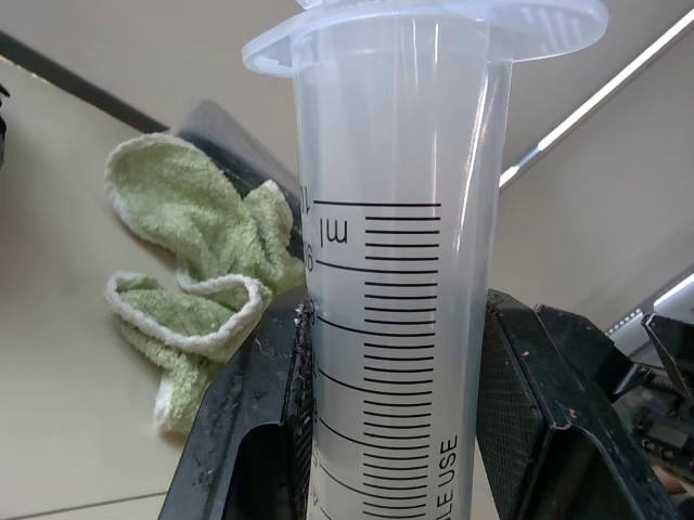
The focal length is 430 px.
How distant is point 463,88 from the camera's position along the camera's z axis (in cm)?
6.6

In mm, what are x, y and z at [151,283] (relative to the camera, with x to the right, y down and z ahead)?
(-131, 15, 287)

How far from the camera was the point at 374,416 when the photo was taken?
0.08 meters

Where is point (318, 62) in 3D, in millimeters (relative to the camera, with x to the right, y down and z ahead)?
(-5, -33, 71)

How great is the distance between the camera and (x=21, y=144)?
0.32m

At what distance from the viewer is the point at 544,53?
7.6 centimetres

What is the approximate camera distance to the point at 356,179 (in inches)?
2.71

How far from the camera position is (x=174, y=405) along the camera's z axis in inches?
9.25

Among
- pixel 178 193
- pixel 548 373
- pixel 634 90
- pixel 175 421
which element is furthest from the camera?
pixel 634 90

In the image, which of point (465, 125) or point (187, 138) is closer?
point (465, 125)

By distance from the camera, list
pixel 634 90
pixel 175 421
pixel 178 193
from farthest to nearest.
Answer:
pixel 634 90
pixel 178 193
pixel 175 421

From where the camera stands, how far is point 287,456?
62 millimetres

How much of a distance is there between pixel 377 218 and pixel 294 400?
0.03 metres

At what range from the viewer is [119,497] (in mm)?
205

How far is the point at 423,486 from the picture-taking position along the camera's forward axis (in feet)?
0.27

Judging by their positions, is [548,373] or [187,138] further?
[187,138]

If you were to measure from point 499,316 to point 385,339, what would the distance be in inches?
0.88

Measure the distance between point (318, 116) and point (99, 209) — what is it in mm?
319

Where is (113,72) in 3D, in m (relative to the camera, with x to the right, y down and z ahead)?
(-0.281, -0.229, 0.512)

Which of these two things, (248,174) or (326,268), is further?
(248,174)

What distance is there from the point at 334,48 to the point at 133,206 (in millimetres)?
311
